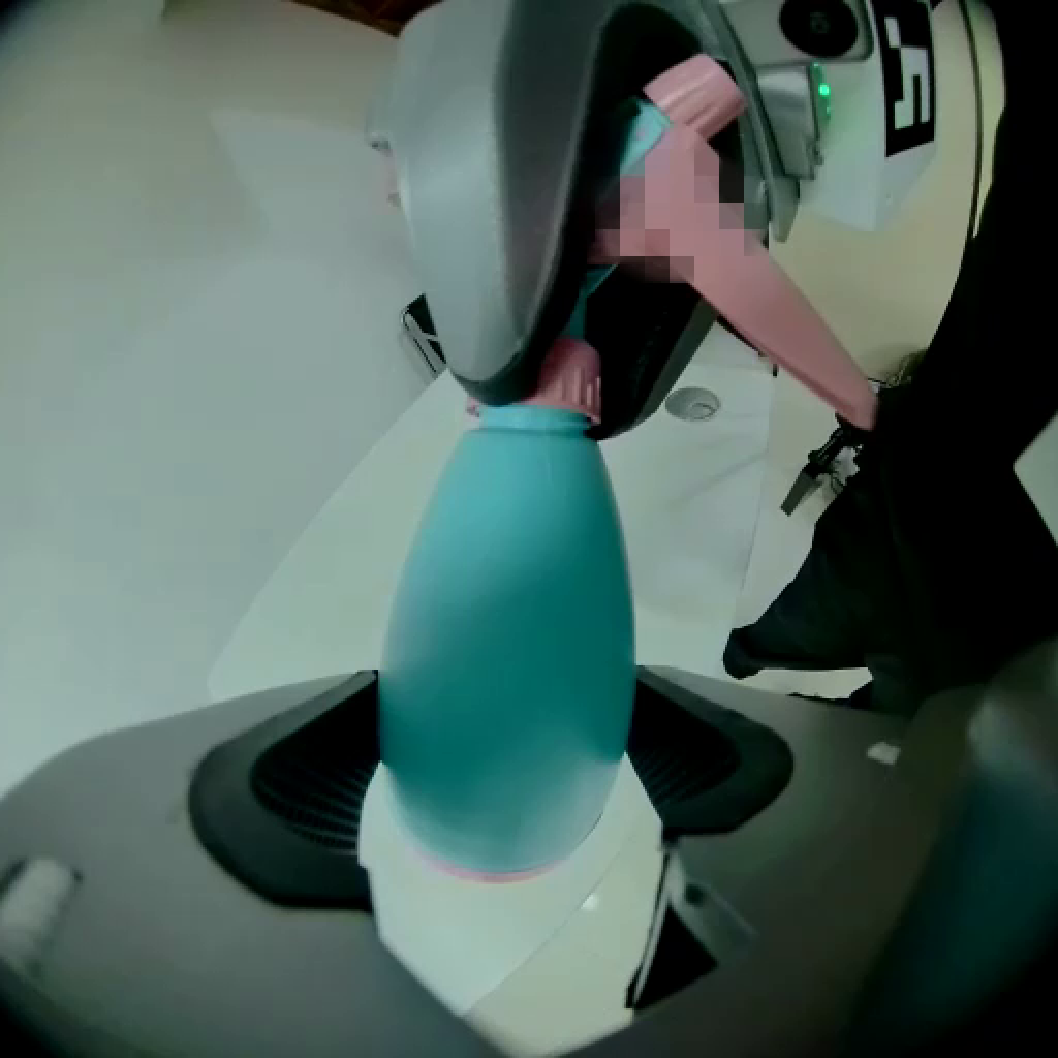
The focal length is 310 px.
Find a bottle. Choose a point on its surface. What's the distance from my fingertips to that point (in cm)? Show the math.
Where the fingertips would meet: at (526, 666), depth ≈ 11.0 cm
Bottle: at (507, 670), depth ≈ 5.7 cm
Forward = object depth − fingertip depth = 5.7 − 11.0 = -5.3 cm
Right of the fingertips ≈ -0.8 cm
Down from the fingertips ≈ -2.5 cm
Straight-line distance = √(forward² + right² + down²) = √((-5.3)² + (-0.8)² + (-2.5)²) = 5.9 cm
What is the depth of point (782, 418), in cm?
112.6
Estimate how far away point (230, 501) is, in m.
0.854
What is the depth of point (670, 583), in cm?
24.1
